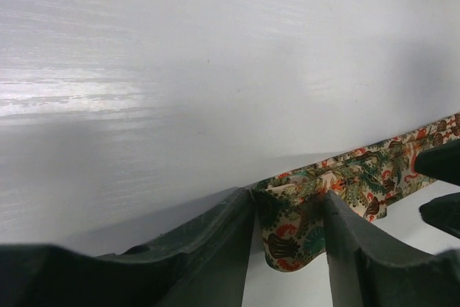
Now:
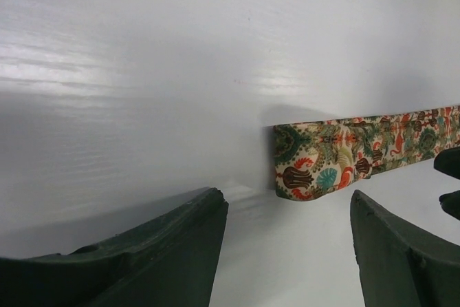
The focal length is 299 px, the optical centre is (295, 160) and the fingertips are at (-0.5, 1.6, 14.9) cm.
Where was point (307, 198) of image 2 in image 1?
[296, 268]
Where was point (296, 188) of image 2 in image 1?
[282, 258]
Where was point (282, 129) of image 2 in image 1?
[258, 194]
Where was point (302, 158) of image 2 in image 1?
[284, 224]
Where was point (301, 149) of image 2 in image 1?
[281, 214]
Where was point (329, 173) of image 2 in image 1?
[316, 234]
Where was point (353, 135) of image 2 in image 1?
[340, 181]
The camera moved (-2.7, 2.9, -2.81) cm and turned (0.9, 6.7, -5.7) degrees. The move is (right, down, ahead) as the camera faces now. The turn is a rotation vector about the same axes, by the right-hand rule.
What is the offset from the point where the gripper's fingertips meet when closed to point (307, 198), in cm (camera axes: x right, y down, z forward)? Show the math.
In image 1: (296, 268)
Lens distortion: small
Without the rotation = (296, 268) rotated by (-0.9, -6.7, 5.7) degrees = (250, 272)
Shift in y = 272 - 198 = 74 px
Pixels from centre = 272 - 160 = 112 px
Depth = (focal length * move down - pixels from centre * move ahead) / shift = (299 * 2.9 - 112 * (-2.81)) / 74 = (867.1 - (-314.72)) / 74 = 1181.82 / 74 = 16.0 cm
Right of the camera = (x - centre x) * depth / focal length = (307 - 295) * 16.0 / 299 = 0.6 cm
Down from the camera = (y - centre y) * depth / focal length = (198 - 160) * 16.0 / 299 = 2.0 cm
Offset = (right, down, depth) - fingertips = (0.6, 2.0, 16.0) - (-0.5, 1.6, 14.9) = (1.1, 0.4, 1.1) cm
Between the fingers? yes
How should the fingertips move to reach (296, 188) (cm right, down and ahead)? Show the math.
In image 1: (282, 258)
Lens distortion: small
Without the rotation = (282, 258) rotated by (-0.9, -6.7, 5.7) degrees = (236, 261)
Shift in y = 261 - 188 = 73 px
Pixels from centre = 261 - 160 = 101 px
Depth = (focal length * move down - pixels from centre * move ahead) / shift = (299 * 2.9 - 101 * (-2.81)) / 73 = (867.1 - (-283.81)) / 73 = 1150.91 / 73 = 15.8 cm
Right of the camera = (x - centre x) * depth / focal length = (296 - 295) * 15.8 / 299 = 0.1 cm
Down from the camera = (y - centre y) * depth / focal length = (188 - 160) * 15.8 / 299 = 1.5 cm
Offset = (right, down, depth) - fingertips = (0.1, 1.5, 15.8) - (-0.5, 1.6, 14.9) = (0.6, -0.1, 0.9) cm
Between the fingers? maybe
